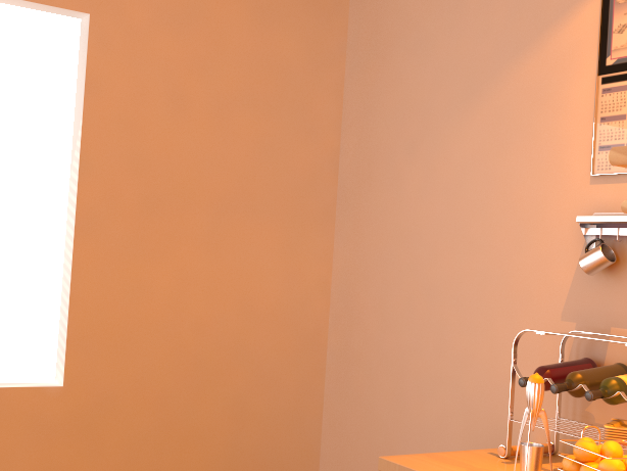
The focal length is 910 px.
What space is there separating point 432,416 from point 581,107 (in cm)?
121

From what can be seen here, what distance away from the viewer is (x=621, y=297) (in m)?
2.64

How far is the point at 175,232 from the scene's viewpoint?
3484mm

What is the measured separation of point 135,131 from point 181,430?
1167 mm

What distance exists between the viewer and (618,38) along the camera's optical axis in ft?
8.89

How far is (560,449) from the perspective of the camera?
2784 mm

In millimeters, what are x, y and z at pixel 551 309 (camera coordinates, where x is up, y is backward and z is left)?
(-230, -2852, -745)

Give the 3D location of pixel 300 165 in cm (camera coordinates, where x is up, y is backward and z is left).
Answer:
(30, -379, 5)

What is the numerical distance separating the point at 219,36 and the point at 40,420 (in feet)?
5.29

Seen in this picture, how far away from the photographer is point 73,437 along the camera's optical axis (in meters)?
3.27

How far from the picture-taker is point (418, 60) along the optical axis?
350cm

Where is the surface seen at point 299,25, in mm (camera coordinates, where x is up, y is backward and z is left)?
(878, -3782, 58)

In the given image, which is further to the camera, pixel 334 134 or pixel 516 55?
pixel 334 134

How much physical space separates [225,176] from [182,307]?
55 centimetres

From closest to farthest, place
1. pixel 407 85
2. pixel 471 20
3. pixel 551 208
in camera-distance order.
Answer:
pixel 551 208 < pixel 471 20 < pixel 407 85

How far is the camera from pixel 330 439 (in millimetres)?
3806

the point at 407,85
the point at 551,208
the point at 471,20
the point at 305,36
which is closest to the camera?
the point at 551,208

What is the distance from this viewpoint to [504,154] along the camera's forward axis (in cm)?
307

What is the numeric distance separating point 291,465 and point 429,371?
33.0 inches

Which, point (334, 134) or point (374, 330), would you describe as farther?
point (334, 134)

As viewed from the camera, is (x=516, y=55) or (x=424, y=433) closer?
(x=516, y=55)

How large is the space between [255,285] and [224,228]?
0.27 metres

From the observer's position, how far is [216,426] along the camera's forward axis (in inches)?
141
